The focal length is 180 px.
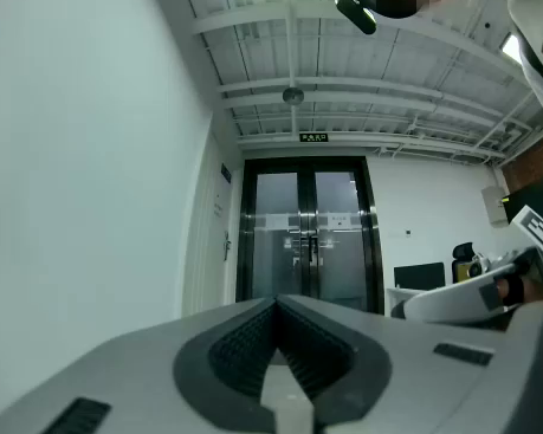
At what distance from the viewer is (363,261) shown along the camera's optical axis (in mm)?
2338

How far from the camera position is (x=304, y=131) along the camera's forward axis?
243.9 centimetres

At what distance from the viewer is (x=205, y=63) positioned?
130.5 cm

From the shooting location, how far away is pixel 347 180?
2661 millimetres

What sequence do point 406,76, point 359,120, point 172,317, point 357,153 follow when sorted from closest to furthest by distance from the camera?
1. point 172,317
2. point 406,76
3. point 359,120
4. point 357,153

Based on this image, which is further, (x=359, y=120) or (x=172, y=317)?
(x=359, y=120)

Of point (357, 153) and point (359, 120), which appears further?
point (357, 153)

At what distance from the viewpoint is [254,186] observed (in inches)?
110.29

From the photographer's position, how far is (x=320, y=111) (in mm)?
2081

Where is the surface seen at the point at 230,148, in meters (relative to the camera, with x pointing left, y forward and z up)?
(0.536, 2.168, 0.880)

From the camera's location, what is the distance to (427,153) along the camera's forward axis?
7.842 feet

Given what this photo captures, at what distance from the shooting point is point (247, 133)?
97.69 inches

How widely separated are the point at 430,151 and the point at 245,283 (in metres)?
3.78

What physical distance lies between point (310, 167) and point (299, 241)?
1213mm

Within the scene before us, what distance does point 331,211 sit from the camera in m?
2.57

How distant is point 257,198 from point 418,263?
2601mm

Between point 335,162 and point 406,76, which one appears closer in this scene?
point 406,76

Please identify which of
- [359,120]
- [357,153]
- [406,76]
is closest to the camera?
[406,76]

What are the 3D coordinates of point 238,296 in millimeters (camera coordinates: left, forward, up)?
(457, 2347, -1097)

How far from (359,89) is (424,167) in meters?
1.87

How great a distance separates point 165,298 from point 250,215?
1.81 m

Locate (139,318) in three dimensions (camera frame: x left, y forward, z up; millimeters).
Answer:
(684, 740, -535)

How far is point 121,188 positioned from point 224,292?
1.68 metres
